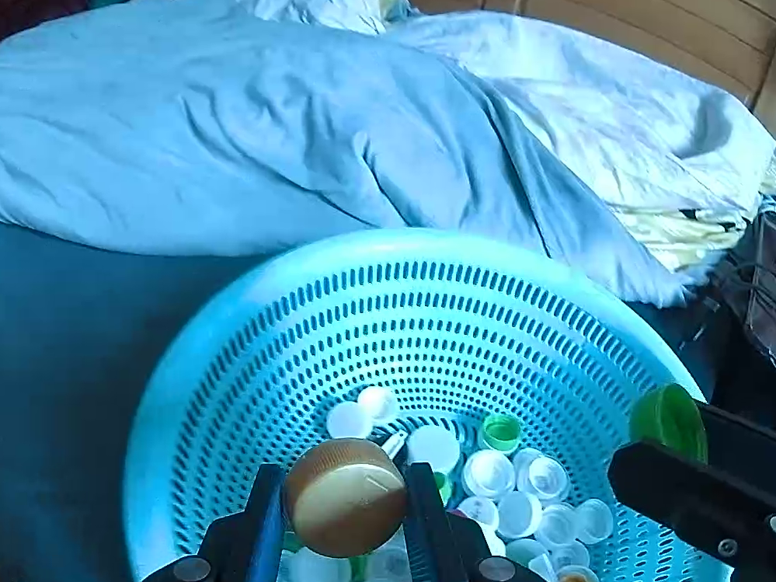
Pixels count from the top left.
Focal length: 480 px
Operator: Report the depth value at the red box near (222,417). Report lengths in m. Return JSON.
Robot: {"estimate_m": null}
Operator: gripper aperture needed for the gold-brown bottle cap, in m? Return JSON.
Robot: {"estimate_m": 0.028}
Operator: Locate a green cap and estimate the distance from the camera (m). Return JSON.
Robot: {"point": [666, 420], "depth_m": 0.103}
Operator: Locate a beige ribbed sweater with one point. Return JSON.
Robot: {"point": null}
